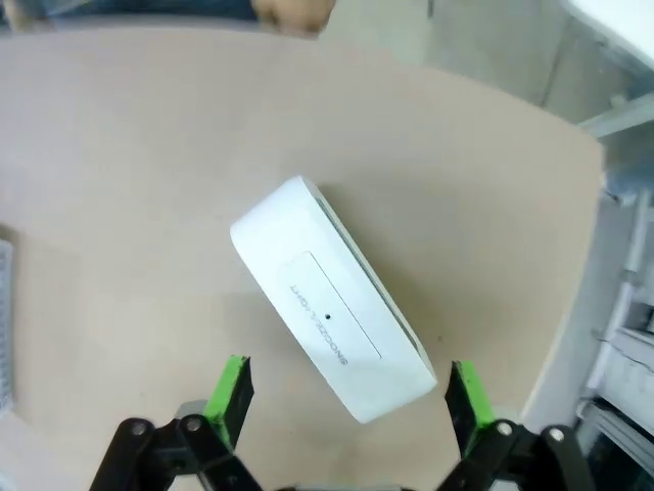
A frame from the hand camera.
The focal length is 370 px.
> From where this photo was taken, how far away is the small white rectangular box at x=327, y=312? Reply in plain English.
Maybe 0.180 m.
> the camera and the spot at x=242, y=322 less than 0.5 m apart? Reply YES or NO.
YES
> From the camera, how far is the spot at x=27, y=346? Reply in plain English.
Estimated at 0.274 m.
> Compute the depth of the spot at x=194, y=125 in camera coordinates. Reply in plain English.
0.245 m or so.
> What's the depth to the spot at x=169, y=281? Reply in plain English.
The spot at x=169, y=281 sits about 0.255 m away.
